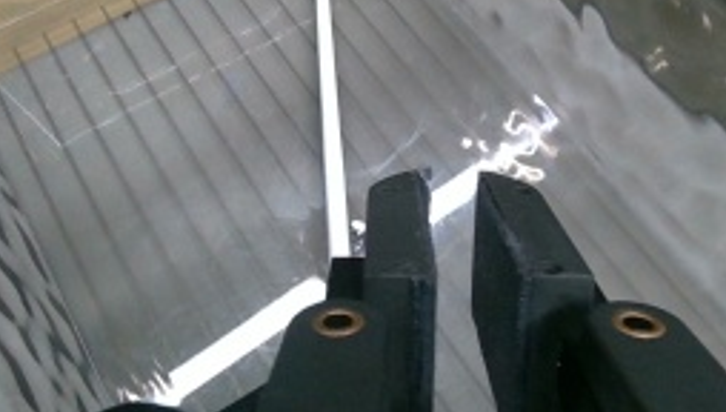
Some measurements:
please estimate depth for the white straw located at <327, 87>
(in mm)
The camera sees the white straw located at <327, 87> at a depth of 197 mm.
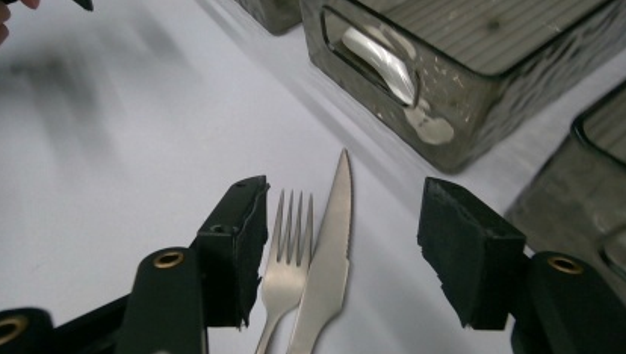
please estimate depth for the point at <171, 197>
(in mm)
The camera sees the point at <171, 197> at a depth of 216 mm.
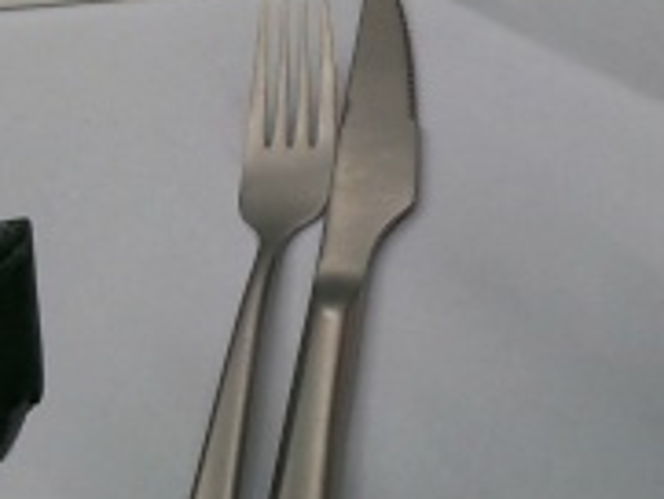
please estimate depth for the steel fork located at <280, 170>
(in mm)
The camera sees the steel fork located at <280, 170> at a depth of 199 mm.
